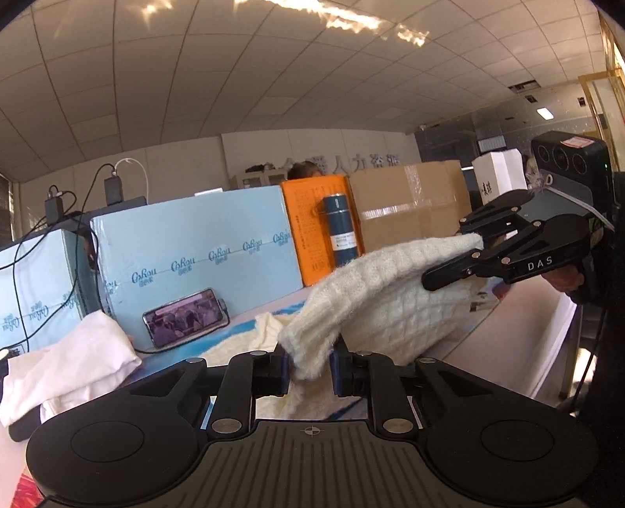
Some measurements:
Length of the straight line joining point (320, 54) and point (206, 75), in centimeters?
My estimate is 118.9 cm.
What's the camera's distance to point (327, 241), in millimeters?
Roughly 801 mm.
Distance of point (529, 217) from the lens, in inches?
It's about 7.8 in away.
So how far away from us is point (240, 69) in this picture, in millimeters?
Its depth is about 2524 mm.
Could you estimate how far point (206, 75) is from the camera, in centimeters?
242.8 cm.
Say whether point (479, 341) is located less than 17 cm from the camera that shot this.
no
